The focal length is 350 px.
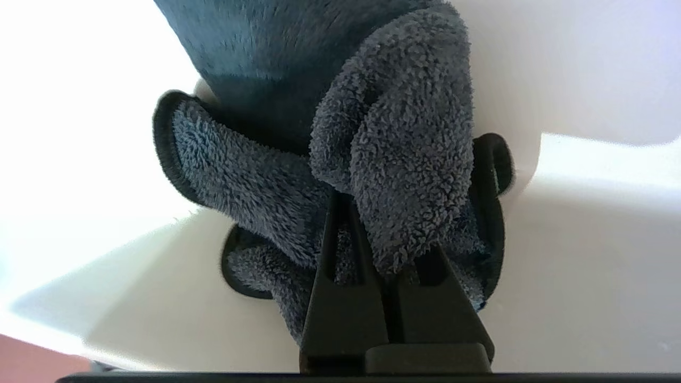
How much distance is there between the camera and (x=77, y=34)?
0.156m

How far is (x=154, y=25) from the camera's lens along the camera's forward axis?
15.0 centimetres

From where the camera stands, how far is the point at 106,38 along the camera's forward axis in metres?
0.157

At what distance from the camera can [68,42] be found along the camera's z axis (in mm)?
159

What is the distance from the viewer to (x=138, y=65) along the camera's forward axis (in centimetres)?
16.2

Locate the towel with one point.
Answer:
(393,133)

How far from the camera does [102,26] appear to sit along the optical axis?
6.05 inches

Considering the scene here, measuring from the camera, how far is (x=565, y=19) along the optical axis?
0.131 metres
